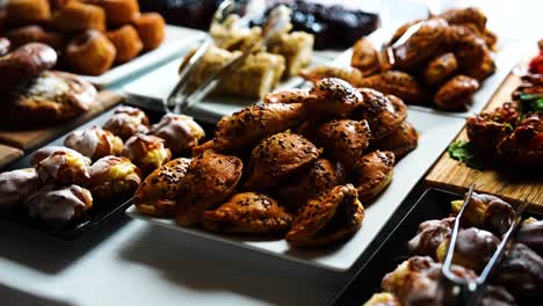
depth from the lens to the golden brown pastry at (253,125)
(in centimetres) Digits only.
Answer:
102.8
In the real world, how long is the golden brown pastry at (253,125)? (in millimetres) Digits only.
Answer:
113
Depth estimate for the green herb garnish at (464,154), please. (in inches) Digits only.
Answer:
44.4
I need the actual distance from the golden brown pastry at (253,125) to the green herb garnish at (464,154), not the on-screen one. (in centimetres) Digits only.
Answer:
24.2
